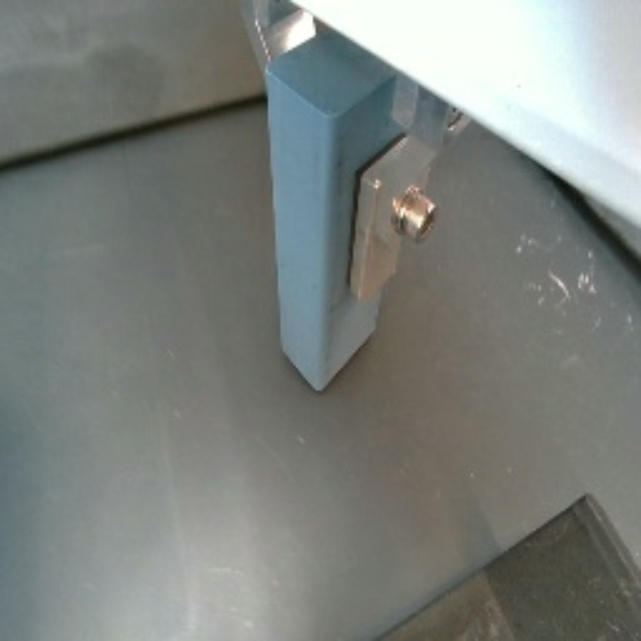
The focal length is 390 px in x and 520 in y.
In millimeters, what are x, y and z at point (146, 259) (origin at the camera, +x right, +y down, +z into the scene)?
(-90, -26, 211)

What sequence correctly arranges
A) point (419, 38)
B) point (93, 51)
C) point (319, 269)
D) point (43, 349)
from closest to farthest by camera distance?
point (419, 38), point (319, 269), point (43, 349), point (93, 51)

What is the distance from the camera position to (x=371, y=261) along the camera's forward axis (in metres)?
0.134

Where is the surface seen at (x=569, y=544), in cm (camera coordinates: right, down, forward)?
(8.0, 5.2, 12.2)

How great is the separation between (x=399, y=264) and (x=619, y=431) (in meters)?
0.115

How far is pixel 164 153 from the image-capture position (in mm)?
253

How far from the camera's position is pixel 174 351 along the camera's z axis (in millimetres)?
186

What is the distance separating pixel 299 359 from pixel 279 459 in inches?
1.31

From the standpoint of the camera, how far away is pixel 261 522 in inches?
5.99

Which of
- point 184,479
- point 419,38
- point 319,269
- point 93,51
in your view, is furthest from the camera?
point 93,51

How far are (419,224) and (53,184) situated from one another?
230 millimetres

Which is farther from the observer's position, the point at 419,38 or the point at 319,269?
the point at 319,269

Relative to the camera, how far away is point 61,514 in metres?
0.151

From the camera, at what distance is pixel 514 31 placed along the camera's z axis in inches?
2.47

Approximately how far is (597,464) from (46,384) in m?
0.244

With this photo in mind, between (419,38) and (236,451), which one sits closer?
(419,38)

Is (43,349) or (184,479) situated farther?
(43,349)

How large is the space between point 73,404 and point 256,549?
96mm

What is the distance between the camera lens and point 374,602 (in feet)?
0.460

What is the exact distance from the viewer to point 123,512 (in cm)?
15.2

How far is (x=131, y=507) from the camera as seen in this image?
0.154 meters

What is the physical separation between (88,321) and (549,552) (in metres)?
0.207

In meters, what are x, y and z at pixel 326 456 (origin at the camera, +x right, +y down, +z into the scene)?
(0.006, 0.042, 0.164)
